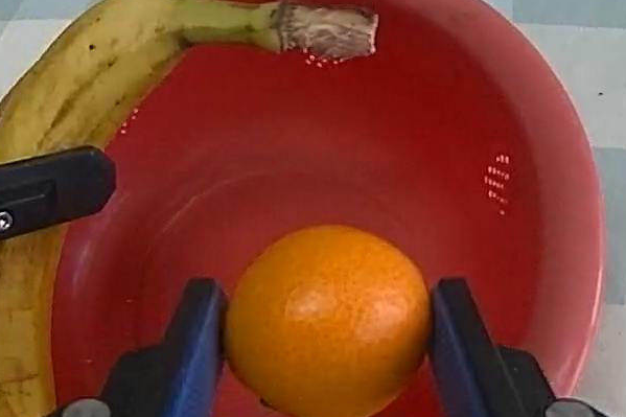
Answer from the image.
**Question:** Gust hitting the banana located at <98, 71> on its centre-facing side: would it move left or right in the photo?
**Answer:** left

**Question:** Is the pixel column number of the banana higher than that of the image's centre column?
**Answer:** no

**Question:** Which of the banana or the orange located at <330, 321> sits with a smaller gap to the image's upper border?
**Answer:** the banana

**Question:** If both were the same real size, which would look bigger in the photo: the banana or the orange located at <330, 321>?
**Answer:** the orange

